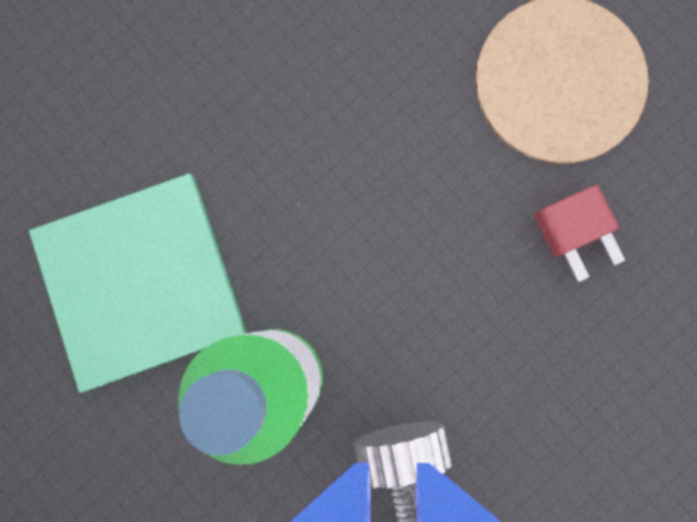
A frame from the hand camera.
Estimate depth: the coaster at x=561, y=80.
34.0 centimeters
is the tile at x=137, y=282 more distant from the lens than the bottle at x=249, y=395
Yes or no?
yes
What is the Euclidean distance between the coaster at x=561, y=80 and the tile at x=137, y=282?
27.0 centimeters
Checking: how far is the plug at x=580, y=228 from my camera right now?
31.9 centimeters
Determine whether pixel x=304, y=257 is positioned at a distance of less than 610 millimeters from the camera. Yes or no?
yes
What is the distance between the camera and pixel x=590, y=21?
34.2 centimeters
